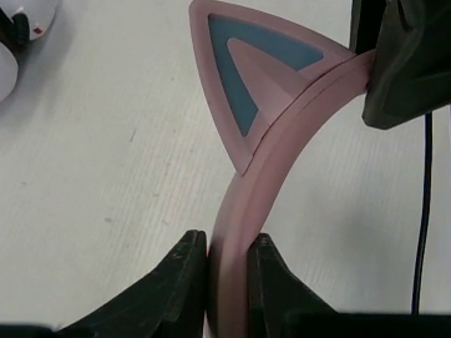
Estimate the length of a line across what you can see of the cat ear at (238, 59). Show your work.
Real size ≈ 3.9 cm
Endpoints: (189, 13), (288, 106)
Size in pixels = √((288 - 189)² + (106 - 13)²) = 136 px
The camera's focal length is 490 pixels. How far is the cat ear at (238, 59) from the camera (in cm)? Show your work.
Distance = focal length × real size / size in pixels = 490 × 3.9 / 136 = 14.1 cm
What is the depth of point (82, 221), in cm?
33.6
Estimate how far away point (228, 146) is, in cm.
13.6
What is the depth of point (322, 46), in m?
0.147
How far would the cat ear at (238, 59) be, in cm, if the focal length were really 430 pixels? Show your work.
Distance = focal length × real size / size in pixels = 430 × 3.9 / 136 = 12.3 cm
